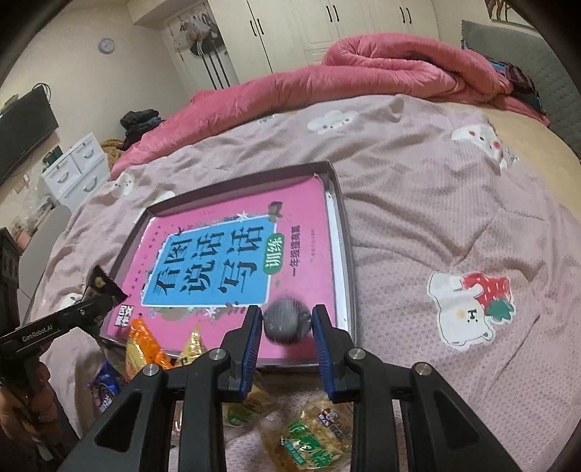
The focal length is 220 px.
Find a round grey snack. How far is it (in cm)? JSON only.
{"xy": [285, 323], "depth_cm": 14.1}
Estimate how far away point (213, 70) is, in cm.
218.1
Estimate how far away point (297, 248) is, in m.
0.21
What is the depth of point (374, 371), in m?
0.06
